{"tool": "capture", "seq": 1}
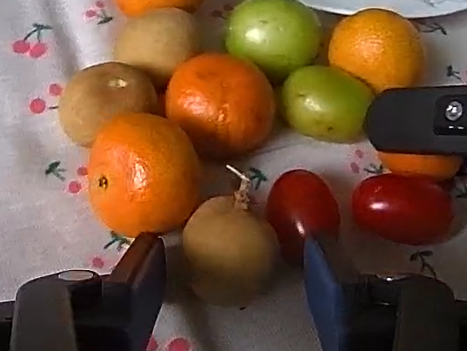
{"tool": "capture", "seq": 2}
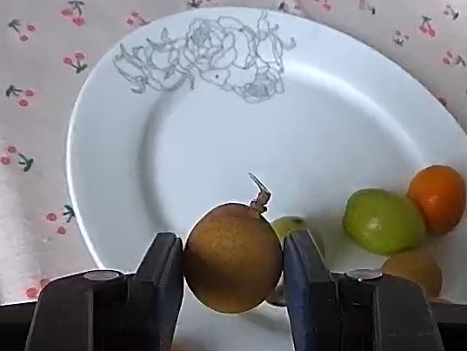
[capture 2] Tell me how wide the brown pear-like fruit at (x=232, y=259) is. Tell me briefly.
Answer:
Just about 1in.
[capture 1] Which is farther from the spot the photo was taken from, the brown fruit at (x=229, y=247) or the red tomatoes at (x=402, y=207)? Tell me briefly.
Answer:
The red tomatoes.
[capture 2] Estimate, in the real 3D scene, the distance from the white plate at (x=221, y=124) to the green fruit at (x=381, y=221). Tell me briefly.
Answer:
Roughly 3in.
